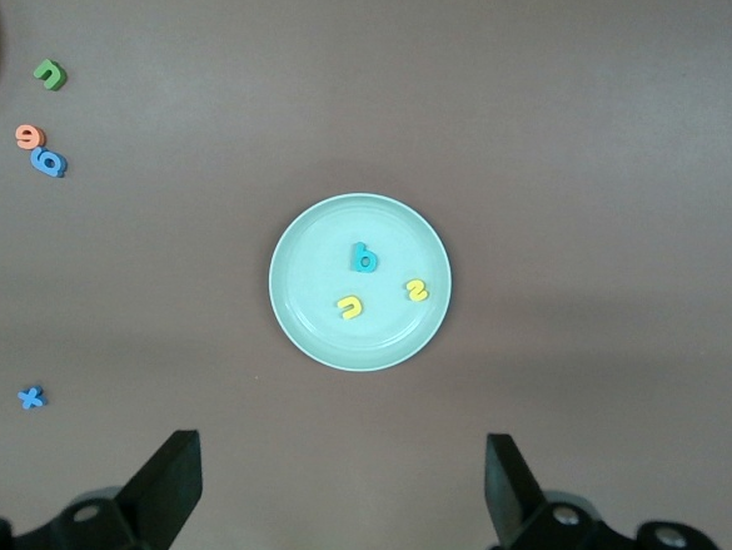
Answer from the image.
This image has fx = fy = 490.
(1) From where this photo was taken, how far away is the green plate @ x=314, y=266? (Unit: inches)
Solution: 21.5 inches
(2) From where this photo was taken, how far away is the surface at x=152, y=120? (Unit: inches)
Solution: 20.7 inches
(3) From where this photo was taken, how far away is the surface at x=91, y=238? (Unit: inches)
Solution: 21.8 inches
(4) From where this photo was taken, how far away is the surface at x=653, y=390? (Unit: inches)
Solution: 22.5 inches
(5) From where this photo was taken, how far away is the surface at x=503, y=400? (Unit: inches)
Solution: 22.8 inches
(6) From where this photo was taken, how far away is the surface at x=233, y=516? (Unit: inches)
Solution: 24.5 inches
